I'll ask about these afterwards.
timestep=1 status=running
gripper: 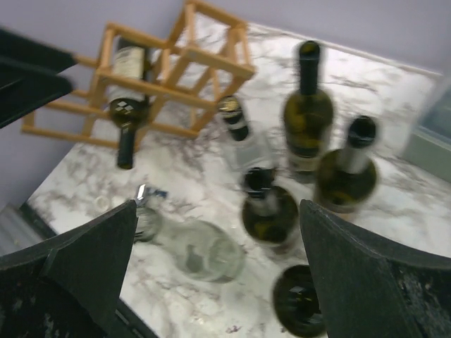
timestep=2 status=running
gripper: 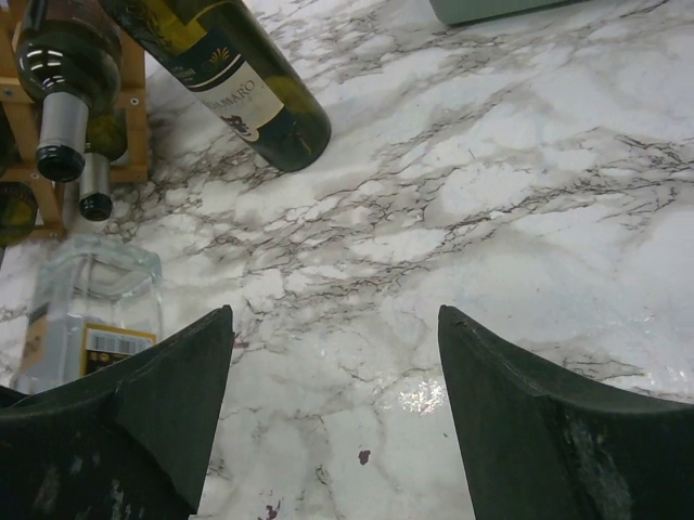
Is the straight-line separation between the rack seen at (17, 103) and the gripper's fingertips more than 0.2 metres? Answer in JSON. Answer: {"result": true}
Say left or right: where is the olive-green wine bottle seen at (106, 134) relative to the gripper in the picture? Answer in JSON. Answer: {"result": "left"}
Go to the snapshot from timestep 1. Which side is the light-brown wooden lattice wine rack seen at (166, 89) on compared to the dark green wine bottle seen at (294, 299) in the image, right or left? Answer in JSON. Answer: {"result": "left"}
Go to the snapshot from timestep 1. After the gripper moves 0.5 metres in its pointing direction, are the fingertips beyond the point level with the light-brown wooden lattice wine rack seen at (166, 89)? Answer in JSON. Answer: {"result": true}
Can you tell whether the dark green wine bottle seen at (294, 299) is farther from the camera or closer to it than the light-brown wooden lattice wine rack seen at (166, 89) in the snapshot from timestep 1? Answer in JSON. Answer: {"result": "closer"}
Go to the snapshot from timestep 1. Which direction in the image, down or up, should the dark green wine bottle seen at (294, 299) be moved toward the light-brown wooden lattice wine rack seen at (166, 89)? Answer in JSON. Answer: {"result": "up"}
